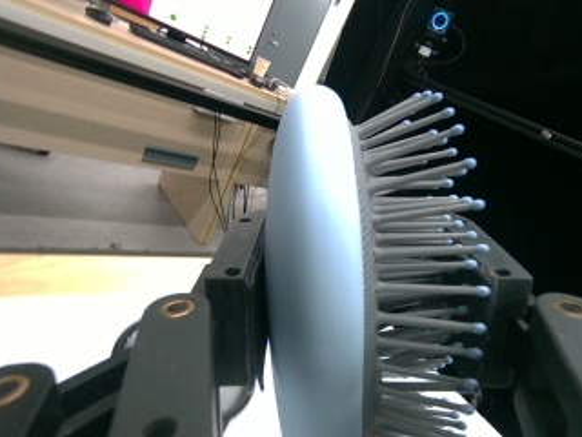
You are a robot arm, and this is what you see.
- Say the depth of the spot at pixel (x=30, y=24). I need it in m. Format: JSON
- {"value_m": 1.042}
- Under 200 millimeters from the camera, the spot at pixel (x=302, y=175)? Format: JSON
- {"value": true}
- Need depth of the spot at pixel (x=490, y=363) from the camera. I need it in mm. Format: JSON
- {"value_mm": 80}
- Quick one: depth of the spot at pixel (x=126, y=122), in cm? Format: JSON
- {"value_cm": 136.6}
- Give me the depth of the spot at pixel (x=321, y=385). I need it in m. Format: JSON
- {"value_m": 0.072}
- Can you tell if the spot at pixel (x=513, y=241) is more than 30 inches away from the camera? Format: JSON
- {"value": true}
